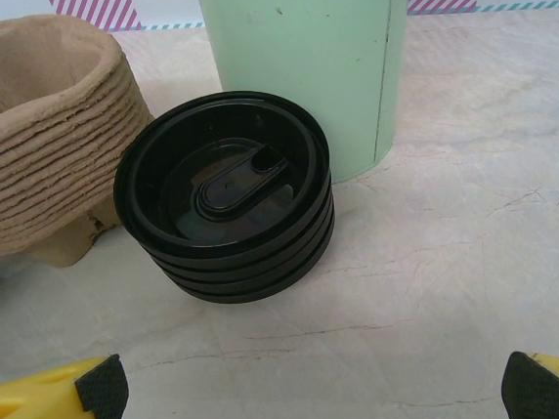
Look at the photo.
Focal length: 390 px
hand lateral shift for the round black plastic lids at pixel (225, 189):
3.9 centimeters left
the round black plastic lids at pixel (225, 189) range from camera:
17.2 centimeters
